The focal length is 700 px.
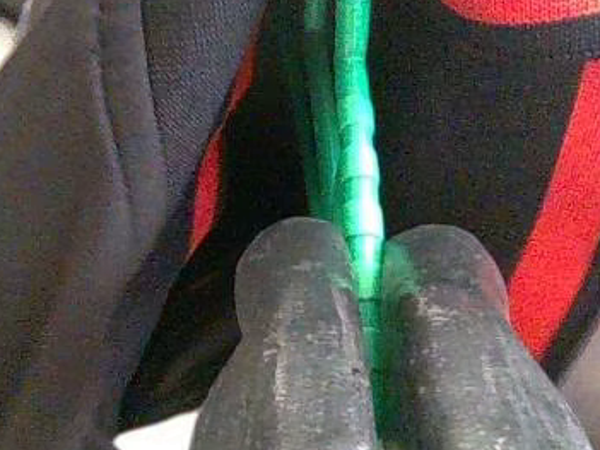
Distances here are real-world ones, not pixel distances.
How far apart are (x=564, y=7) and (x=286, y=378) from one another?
0.215ft

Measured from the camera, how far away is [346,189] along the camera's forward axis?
106 millimetres

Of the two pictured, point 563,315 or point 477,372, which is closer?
point 477,372

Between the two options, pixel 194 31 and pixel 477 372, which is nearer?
pixel 477 372

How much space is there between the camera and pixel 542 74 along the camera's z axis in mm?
100

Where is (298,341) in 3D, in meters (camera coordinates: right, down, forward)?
(0.000, 0.011, 0.064)

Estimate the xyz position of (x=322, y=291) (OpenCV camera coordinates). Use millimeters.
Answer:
(2, 7, 73)

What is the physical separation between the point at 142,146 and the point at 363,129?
0.035m

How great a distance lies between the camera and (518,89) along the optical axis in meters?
0.104

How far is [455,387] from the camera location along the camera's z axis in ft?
0.201

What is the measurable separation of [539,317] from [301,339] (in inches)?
2.60

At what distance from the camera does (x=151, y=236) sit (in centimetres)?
10.9

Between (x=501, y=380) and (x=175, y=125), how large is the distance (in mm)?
63

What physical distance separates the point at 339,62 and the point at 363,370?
0.065 meters

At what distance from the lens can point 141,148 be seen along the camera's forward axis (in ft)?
0.335

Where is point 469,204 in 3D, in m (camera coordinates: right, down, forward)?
(0.029, -0.003, 0.117)

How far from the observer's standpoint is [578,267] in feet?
0.366

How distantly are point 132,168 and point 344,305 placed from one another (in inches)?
1.80

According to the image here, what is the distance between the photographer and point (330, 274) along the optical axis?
78 mm

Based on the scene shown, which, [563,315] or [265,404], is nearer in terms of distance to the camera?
[265,404]

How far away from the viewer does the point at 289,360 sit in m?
0.062
